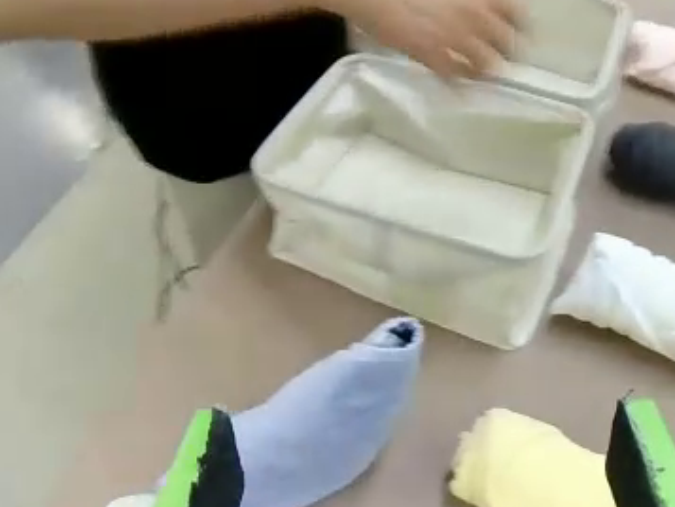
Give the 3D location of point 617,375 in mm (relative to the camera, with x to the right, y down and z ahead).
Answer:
(267, 119, 613)

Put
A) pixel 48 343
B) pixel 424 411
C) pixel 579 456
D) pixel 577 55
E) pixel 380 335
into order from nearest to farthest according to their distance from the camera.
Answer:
1. pixel 380 335
2. pixel 579 456
3. pixel 424 411
4. pixel 577 55
5. pixel 48 343

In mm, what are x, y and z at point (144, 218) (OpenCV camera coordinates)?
(-557, -98, 1924)

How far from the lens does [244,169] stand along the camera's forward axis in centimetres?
90.3

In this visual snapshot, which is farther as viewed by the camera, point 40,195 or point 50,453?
point 40,195

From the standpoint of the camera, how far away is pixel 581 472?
0.490 meters

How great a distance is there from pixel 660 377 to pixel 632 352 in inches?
1.50

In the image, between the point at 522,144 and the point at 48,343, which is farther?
the point at 48,343

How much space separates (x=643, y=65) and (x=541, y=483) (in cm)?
61.4

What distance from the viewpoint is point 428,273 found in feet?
1.962

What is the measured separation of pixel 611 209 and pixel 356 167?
0.298 metres

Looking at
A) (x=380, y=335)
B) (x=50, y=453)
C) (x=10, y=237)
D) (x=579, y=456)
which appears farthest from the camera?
(x=10, y=237)

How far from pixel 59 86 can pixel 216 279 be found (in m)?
1.983

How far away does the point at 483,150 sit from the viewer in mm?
731

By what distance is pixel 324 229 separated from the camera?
0.626 meters

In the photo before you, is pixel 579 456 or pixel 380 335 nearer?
pixel 380 335

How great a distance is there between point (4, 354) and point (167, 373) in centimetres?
126.3

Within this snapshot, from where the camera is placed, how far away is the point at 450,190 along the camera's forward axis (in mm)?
753

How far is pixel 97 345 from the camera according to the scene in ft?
5.486

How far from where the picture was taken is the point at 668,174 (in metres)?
0.705

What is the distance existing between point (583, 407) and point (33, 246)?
67.30 inches

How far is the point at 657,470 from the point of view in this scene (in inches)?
4.18

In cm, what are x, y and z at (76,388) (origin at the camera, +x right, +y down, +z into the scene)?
(-65.1, 33.4, 159.9)
